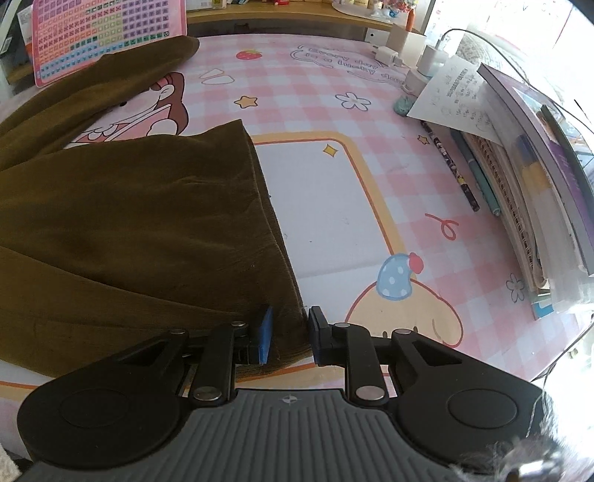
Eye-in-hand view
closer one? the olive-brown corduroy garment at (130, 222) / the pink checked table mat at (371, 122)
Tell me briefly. The olive-brown corduroy garment, by the look of it.
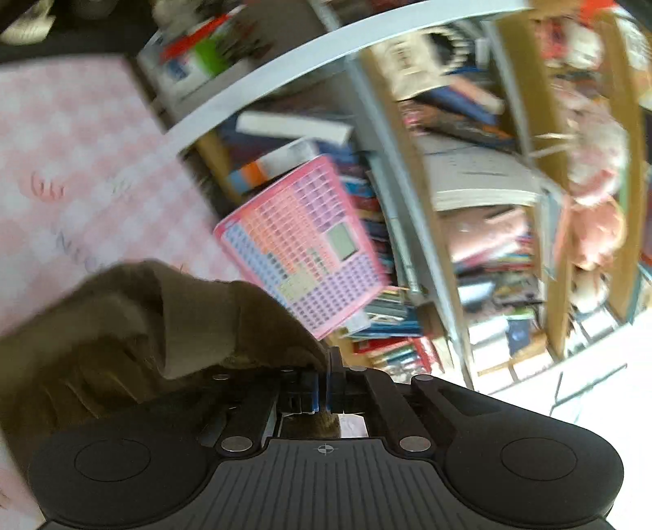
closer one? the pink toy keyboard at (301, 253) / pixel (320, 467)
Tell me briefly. Pixel (320, 467), by the look of it.
